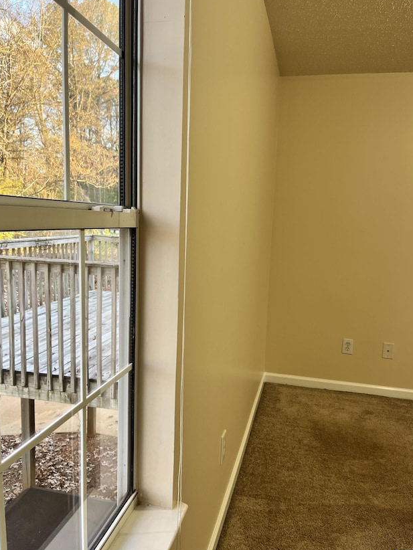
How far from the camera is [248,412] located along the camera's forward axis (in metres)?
2.35

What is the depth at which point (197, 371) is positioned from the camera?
116 centimetres

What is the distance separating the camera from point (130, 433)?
99 centimetres

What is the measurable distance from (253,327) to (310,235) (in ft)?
3.31

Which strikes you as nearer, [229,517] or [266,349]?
[229,517]

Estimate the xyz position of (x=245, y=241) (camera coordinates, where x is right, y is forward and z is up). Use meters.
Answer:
(0.18, 1.96, 0.16)

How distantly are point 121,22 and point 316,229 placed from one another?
2.43m

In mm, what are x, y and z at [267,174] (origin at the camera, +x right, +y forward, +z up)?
(380, 2647, 624)

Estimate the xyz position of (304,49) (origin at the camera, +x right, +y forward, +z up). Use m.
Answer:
(0.58, 2.52, 1.34)

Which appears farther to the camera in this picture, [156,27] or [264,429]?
[264,429]

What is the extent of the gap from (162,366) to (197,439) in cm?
37

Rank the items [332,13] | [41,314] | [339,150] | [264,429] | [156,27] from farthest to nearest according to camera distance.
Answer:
[339,150], [264,429], [332,13], [156,27], [41,314]

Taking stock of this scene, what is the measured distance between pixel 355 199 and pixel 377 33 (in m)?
1.05

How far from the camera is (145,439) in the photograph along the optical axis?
101 cm

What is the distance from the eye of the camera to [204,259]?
1184mm

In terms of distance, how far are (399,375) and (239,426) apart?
158 cm

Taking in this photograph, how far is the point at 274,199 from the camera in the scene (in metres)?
3.11

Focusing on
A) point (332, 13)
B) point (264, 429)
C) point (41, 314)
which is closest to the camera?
point (41, 314)

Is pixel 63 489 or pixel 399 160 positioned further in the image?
pixel 399 160

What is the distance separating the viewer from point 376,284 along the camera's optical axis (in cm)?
303

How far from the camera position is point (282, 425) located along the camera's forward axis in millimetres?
2531

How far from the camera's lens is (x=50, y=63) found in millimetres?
643

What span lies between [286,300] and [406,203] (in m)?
1.07
